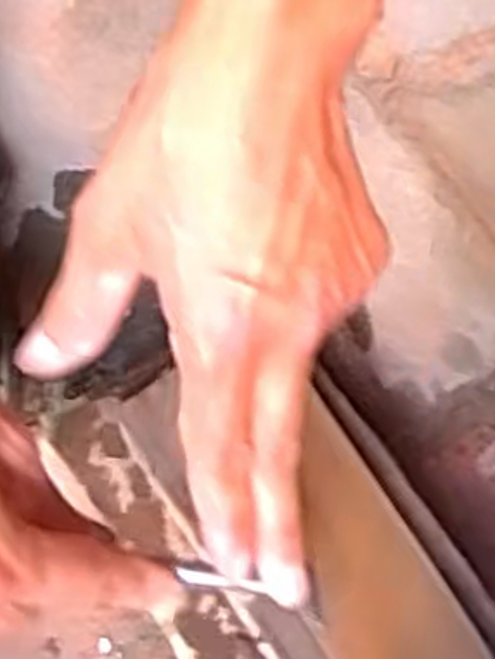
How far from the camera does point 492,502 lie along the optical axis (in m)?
0.546

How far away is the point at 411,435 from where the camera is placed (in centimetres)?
55.5

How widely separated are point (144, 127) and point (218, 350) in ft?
0.235

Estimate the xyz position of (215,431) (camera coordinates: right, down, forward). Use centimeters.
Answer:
(-1.0, 3.3, 37.0)

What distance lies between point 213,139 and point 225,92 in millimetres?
14

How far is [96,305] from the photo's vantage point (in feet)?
1.249

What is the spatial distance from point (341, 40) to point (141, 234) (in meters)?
0.085

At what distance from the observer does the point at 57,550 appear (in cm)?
33.8

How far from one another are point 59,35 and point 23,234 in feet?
0.397

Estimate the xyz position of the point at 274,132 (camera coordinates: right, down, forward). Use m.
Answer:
(0.008, -0.059, 0.342)

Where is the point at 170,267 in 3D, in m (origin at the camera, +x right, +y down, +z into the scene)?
(-0.024, -0.019, 0.349)

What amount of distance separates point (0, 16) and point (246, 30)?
1.108ft

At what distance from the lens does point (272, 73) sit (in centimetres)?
33.6

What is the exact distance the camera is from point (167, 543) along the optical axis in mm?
485

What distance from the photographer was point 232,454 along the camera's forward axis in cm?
37.7

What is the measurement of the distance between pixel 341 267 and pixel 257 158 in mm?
47

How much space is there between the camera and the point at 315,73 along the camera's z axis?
0.344 metres

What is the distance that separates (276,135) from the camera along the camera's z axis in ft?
1.124
